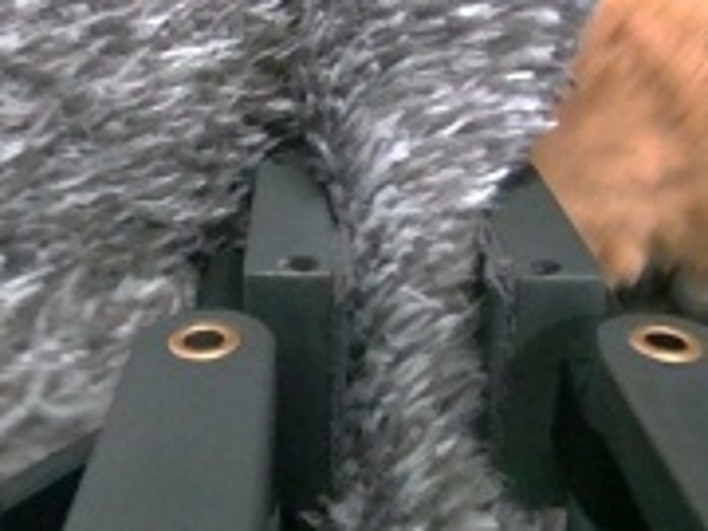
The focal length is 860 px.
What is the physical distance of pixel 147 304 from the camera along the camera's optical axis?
118 millimetres

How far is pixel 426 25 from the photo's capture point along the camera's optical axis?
0.317ft

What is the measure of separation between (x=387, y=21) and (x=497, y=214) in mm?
26

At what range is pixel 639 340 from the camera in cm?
7.9

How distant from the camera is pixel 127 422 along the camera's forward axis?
6.7 centimetres

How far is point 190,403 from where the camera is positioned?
0.07 meters

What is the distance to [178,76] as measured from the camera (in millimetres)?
113

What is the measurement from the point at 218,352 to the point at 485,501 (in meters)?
0.03

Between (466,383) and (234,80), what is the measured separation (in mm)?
52

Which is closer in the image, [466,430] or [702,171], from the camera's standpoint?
[466,430]

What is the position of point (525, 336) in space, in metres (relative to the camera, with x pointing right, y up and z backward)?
(0.017, -0.007, -0.085)

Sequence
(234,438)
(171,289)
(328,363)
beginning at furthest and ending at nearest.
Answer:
(171,289) > (328,363) > (234,438)

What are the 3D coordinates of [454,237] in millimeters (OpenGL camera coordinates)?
(11, 3, -94)

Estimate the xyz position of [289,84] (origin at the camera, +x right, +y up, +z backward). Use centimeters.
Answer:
(-0.9, 2.4, -11.3)

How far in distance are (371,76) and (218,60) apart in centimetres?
2.6

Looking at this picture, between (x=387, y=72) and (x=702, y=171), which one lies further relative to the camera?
(x=702, y=171)

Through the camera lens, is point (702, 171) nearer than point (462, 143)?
No

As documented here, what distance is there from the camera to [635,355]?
0.08 metres

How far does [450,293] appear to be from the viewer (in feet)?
0.31

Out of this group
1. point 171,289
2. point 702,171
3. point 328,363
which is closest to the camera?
point 328,363

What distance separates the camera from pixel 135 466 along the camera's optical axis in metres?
0.06

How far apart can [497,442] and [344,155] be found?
36 mm
